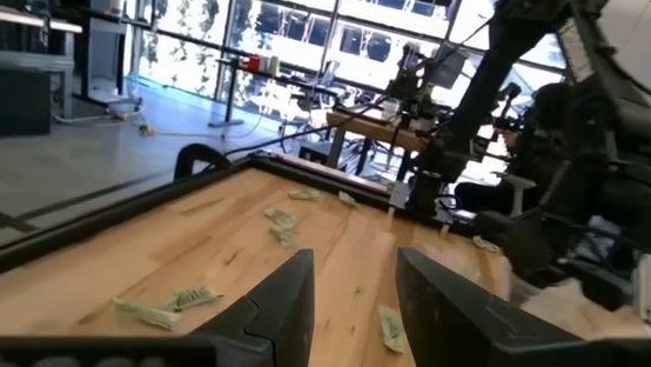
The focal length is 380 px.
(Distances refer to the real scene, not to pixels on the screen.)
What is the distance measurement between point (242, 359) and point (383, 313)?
0.407 metres

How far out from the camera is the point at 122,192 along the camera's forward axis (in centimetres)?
256.9

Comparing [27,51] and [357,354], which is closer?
[357,354]

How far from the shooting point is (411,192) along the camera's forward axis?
0.764 m

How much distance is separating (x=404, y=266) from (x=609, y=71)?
1.613 feet

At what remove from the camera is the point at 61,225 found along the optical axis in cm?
39.3

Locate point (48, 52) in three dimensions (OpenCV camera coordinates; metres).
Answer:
(-2.732, -1.293, 3.774)

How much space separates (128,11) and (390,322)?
5188 mm

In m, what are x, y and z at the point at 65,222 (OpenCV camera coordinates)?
(-0.276, 0.042, 0.398)

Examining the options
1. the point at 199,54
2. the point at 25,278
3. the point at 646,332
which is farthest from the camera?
the point at 199,54

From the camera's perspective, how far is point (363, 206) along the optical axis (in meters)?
0.759

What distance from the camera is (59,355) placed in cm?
3.4

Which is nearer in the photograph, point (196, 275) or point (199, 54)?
point (196, 275)

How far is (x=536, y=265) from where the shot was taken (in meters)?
0.425

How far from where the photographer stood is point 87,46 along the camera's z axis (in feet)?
13.536

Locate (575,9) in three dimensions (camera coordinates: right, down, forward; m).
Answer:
(0.319, -0.221, 0.491)

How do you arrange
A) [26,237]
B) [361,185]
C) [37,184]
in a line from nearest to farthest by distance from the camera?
1. [26,237]
2. [361,185]
3. [37,184]

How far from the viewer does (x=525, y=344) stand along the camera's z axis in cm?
5.5

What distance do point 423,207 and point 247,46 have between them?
406.0cm

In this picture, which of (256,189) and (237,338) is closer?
(237,338)

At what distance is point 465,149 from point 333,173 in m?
0.304

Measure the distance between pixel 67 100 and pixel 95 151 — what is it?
95.2cm

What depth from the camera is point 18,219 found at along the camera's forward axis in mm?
1959
